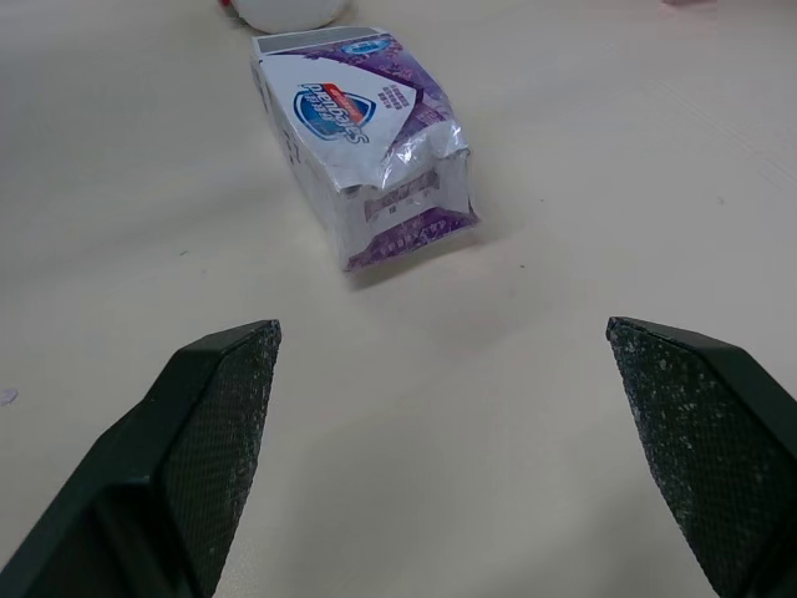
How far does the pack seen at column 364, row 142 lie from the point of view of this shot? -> 0.159 m, roughly.
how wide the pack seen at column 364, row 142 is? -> 0.062 m wide.
